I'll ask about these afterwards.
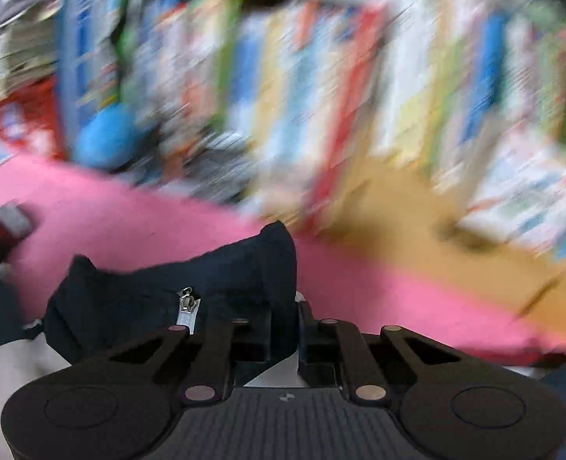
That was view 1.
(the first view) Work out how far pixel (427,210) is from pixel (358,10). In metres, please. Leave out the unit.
0.178

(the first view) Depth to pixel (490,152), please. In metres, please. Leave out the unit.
0.187

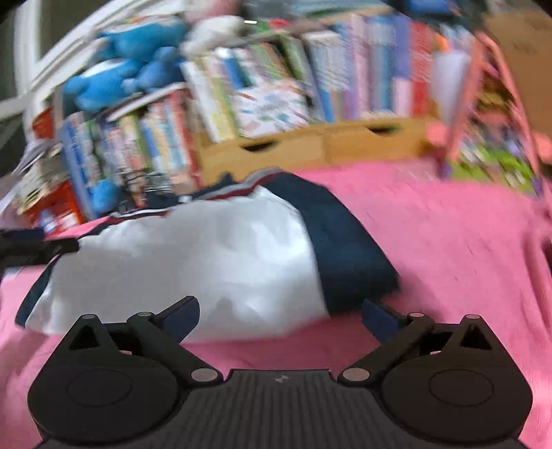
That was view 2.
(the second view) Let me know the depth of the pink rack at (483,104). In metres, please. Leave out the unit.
0.236

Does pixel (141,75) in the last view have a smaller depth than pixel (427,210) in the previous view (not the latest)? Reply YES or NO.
NO

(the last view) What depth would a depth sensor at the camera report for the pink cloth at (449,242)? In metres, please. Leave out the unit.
0.211

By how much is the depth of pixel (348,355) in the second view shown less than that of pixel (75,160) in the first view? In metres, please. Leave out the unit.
0.160

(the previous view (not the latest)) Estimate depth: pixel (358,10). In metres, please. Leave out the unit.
0.181

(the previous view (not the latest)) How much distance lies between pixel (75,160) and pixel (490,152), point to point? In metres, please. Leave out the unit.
0.455

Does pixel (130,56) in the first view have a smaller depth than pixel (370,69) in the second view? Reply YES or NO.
YES

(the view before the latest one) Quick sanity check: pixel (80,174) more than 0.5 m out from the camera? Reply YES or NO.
NO

